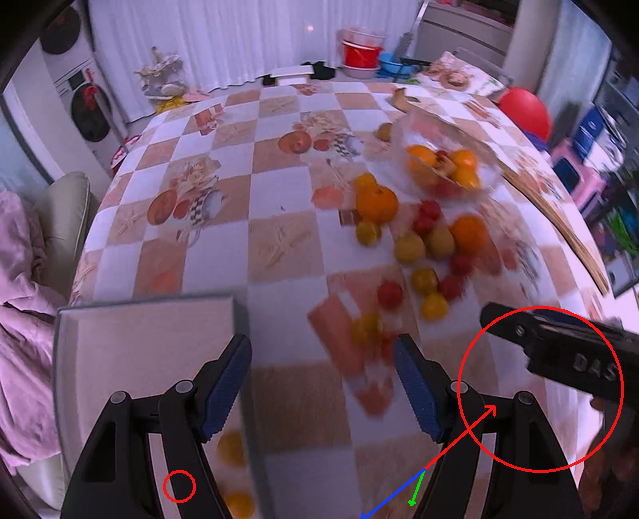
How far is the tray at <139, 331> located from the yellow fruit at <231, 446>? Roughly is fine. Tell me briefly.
roughly 124 millimeters

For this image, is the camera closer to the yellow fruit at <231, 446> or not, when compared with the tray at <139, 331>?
yes

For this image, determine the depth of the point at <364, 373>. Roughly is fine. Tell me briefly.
Depth: 163 millimeters.

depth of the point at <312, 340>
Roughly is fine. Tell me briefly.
174 millimeters.

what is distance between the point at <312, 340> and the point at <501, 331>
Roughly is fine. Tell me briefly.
approx 128 millimeters

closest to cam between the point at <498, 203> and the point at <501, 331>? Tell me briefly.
I'd say the point at <501, 331>.

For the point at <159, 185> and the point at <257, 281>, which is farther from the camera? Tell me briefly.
Probably the point at <159, 185>.

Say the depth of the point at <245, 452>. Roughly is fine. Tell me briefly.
113 millimeters from the camera.

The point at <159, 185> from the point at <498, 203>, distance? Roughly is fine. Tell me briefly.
421 millimeters

